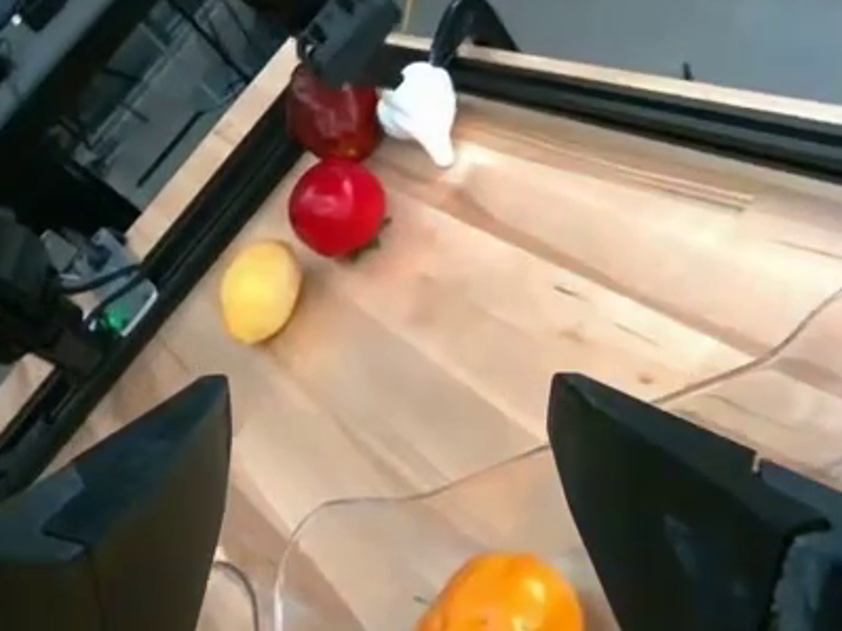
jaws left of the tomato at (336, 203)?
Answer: no
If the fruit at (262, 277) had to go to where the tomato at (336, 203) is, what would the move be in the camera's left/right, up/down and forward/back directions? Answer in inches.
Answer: 2.1 inches to the right; 2.0 inches up; 0.5 inches back
